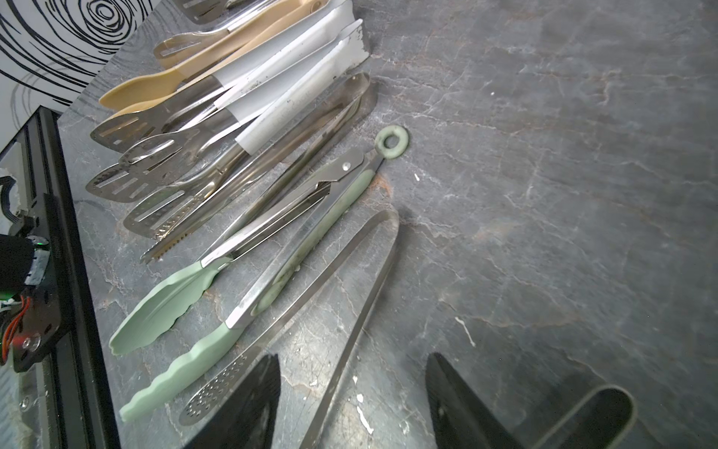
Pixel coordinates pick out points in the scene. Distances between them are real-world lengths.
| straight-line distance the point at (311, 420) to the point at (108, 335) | 214 millimetres |
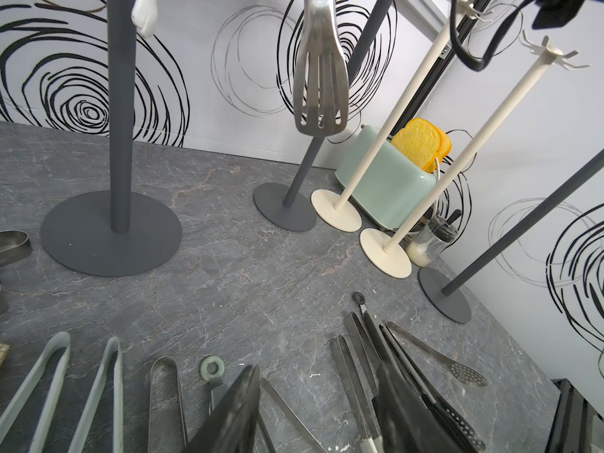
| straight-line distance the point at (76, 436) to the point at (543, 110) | 896 millimetres |
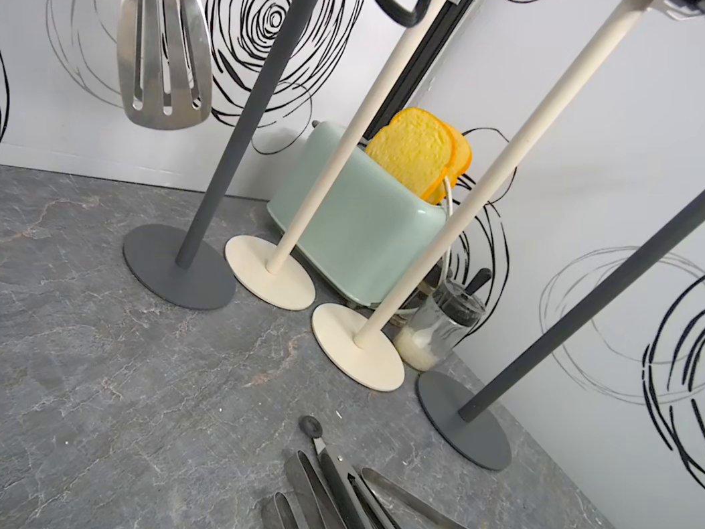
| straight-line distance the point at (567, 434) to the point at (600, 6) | 558 millimetres |
